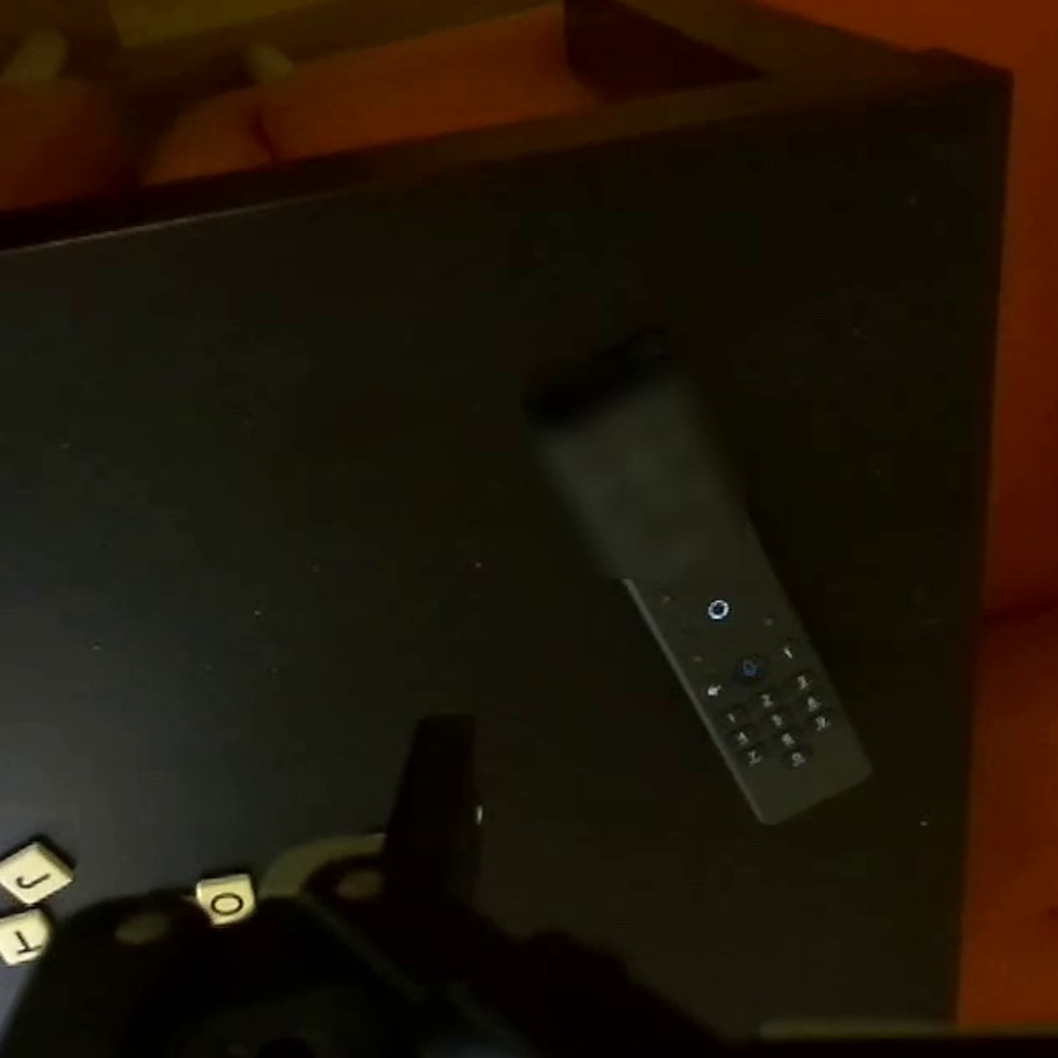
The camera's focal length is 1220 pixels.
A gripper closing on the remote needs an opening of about 4.4 cm.
